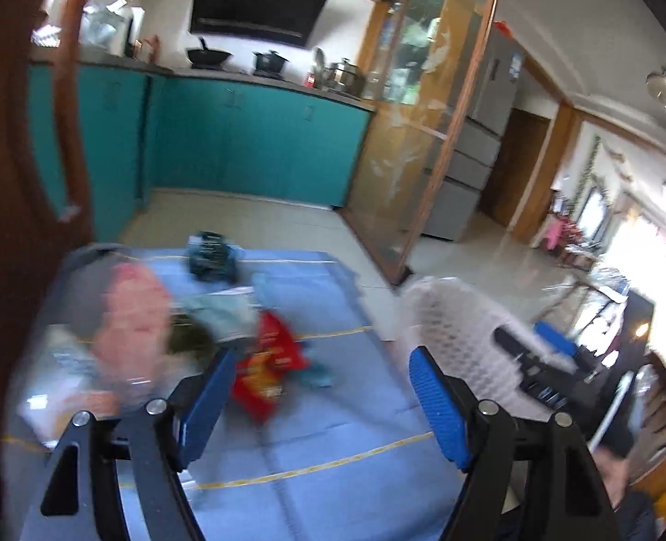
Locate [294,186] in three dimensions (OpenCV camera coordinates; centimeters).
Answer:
(-25.1, -56.4, 182.7)

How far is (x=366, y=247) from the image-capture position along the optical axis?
165.1 centimetres

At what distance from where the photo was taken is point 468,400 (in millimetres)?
79

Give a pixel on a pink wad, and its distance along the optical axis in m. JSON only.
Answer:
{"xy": [131, 313], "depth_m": 0.171}

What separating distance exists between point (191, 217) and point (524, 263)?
3.230 m

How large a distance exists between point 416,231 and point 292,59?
1.610 meters

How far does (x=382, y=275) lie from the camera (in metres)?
1.460

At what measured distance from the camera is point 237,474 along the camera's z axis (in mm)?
174

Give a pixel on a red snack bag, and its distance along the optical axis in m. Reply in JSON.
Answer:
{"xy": [266, 366], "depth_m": 0.232}

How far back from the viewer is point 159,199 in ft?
4.795

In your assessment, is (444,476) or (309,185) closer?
(444,476)

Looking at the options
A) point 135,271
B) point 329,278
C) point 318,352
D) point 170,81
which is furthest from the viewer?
point 170,81

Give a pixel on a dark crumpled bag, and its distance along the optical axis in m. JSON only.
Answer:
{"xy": [210, 258], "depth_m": 0.350}

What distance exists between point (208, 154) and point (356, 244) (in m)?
1.075

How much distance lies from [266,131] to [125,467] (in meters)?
1.758

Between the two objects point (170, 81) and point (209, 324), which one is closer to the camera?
point (209, 324)

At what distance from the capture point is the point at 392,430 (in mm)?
241

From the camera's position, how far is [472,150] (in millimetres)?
1817

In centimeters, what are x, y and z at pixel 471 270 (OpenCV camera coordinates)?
(104.4, -0.3, 196.0)

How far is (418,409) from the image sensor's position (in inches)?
10.65

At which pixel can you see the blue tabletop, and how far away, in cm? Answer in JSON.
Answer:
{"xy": [332, 479], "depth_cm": 19.1}
